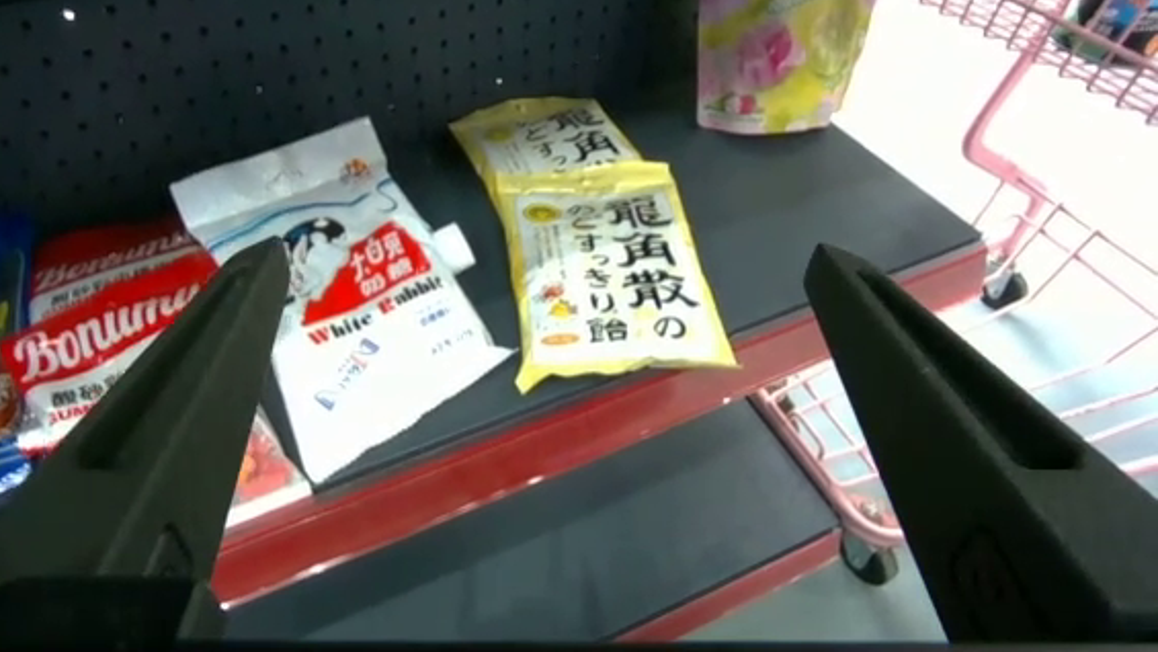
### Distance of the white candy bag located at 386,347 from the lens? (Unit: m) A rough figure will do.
0.40

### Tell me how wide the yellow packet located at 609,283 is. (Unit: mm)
125

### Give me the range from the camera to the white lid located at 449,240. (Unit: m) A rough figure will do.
0.46

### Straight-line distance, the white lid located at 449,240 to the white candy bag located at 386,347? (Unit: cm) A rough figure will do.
10

